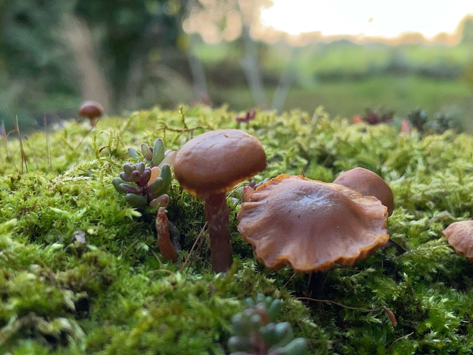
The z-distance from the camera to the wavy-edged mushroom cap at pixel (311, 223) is 8.4 centimeters.
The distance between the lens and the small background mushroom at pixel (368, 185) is 10.0 centimeters.
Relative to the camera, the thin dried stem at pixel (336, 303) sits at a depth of 9.1 centimeters.
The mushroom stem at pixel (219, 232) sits 9.0 centimeters from the camera.
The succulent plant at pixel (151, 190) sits 9.3 centimeters from the camera.
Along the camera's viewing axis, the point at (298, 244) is 8.1 centimeters out.
